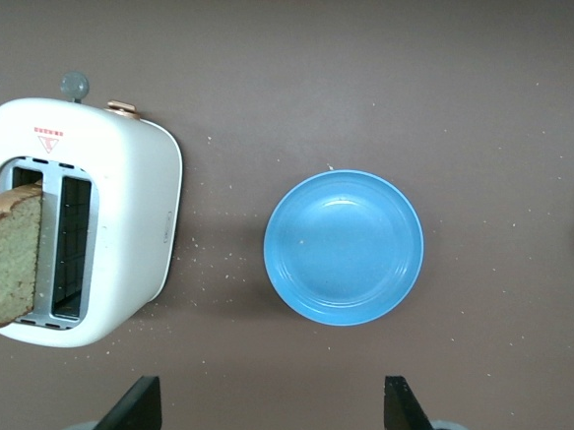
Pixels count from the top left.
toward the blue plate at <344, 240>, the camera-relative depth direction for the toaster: farther
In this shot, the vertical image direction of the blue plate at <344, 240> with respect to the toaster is down.
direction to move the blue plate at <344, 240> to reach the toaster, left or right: left
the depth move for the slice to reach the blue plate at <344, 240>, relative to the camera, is farther
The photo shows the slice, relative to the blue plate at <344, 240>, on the left.
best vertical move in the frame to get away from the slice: down
